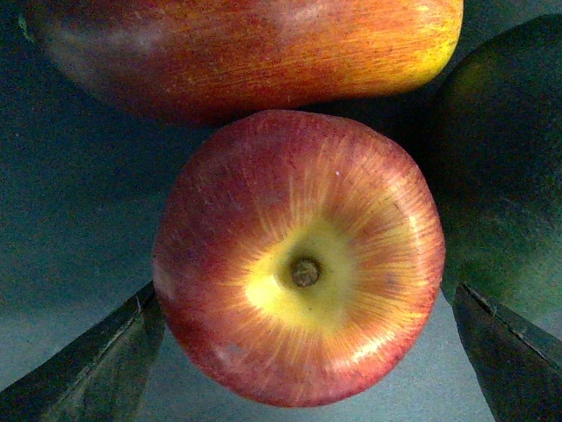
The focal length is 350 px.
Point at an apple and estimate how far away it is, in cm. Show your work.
Location: (299, 260)
Edges: (252, 398), (345, 119)
Span in the image = √((345 - 252)² + (398 - 119)²) = 294 px
True span ≈ 6.5 cm
Depth = focal length · true span / span in the image = 350 · 6.5 / 294 = 7.7 cm
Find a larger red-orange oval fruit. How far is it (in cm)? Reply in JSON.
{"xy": [246, 52], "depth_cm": 7.9}
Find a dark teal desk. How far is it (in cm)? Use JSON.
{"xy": [70, 192], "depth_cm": 13.9}
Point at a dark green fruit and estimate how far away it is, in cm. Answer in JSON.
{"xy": [506, 168], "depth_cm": 8.5}
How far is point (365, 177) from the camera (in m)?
0.070
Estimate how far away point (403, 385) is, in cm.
15.5
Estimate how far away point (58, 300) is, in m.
0.147
